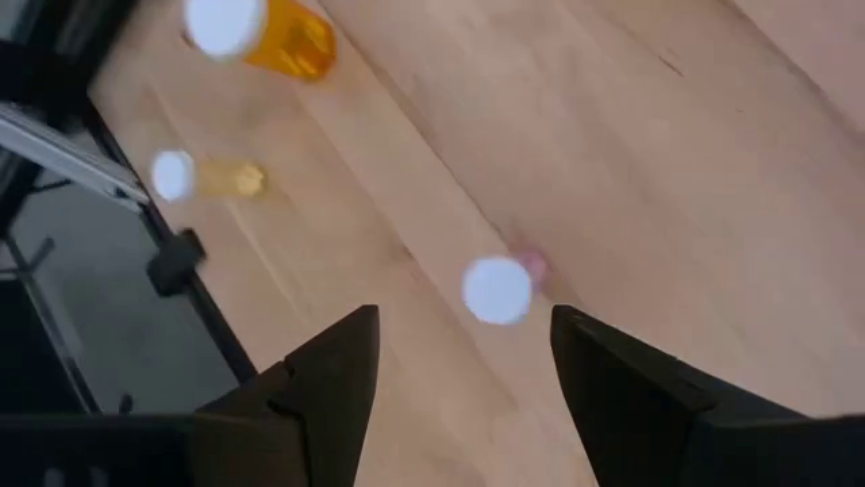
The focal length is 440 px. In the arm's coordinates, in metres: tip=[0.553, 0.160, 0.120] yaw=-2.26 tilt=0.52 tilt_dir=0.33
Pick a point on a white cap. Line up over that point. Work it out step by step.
White cap: pixel (496, 279)
Where the gripper would land: (527, 283)
Gap right in the image ≈ -0.011 m
Gap up in the image ≈ 0.001 m
Image right, in the arm's axes = (cos(yaw), sin(yaw)) = (cos(-2.26), sin(-2.26)) = (-0.636, -0.772)
Image up, in the arm's axes = (-sin(yaw), cos(yaw)) = (0.772, -0.636)
Move = gap right · image right + gap up · image up = -0.011 · (-0.636, -0.772) + 0.001 · (0.772, -0.636) = (0.008, 0.008) m
Goal = tip + move = (0.553, 0.160) + (0.008, 0.008) = (0.561, 0.168) m
Distance to move = √(0.008² + 0.008²) = 0.011 m
Lined up already (within 0.02 m)? 0.011 < 0.02, so yes
